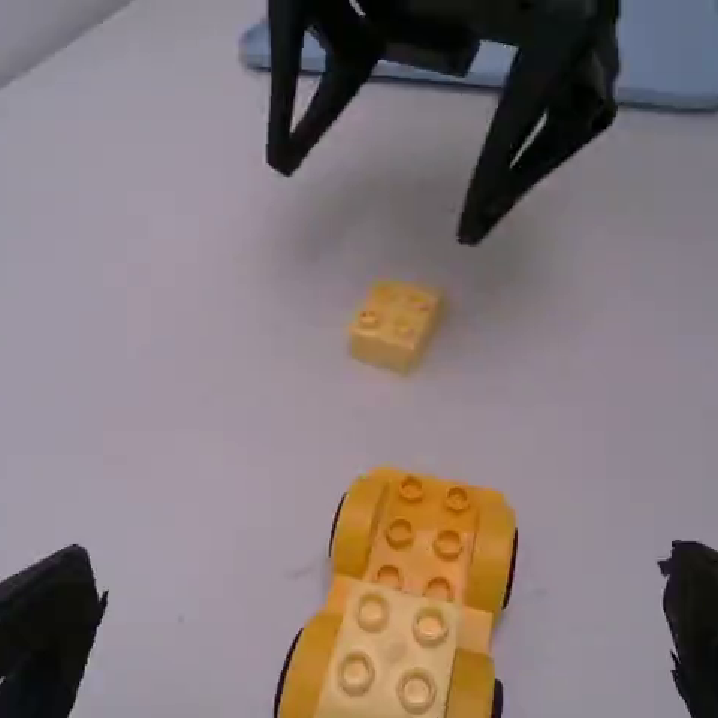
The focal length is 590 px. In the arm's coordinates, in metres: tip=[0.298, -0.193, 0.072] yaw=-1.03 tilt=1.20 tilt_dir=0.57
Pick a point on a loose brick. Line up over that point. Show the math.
Loose brick: pixel (395, 328)
Spot straight below the gripper: (407, 691)
Offset right in the picture ≈ 0.000 m
Offset up in the picture ≈ 0.147 m
Picture right, in the arm's axes = (cos(yaw), sin(yaw)) = (cos(-1.03), sin(-1.03)) = (0.515, -0.857)
Picture up, in the arm's axes = (-sin(yaw), cos(yaw)) = (0.857, 0.515)
Move = offset right * picture right + offset up * picture up = 0.000 * (0.515, -0.857) + 0.147 * (0.857, 0.515) = (0.126, 0.076) m
Goal = tip + move = (0.298, -0.193) + (0.126, 0.076) = (0.424, -0.117) m
Distance to move = sqrt(0.126^2 + 0.076^2) = 0.147 m
Already lined up (within 0.02 m)? 0.147 >= 0.02, so no
